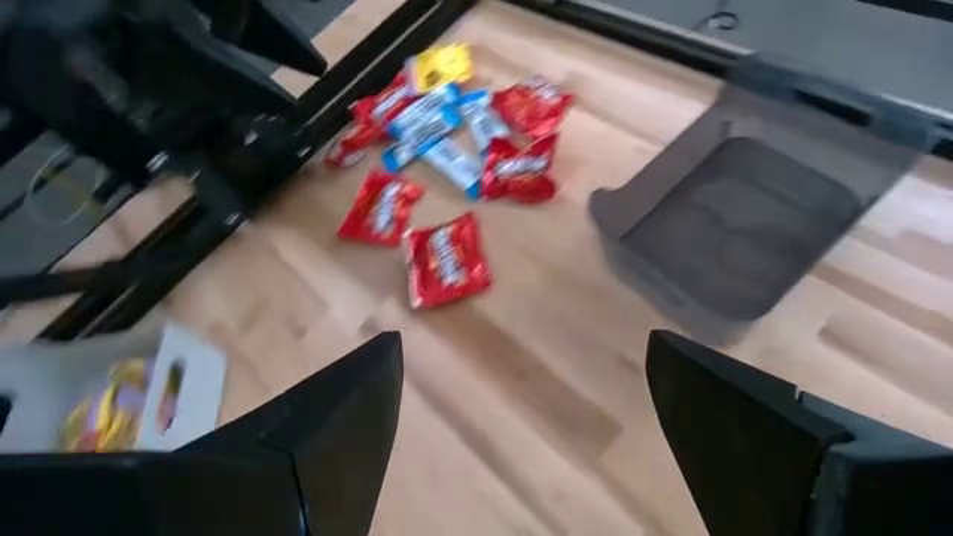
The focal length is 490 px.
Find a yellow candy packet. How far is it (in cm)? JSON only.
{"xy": [441, 66], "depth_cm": 56.6}
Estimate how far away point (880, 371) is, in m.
0.320
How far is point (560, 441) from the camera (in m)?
0.354
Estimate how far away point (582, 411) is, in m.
0.360
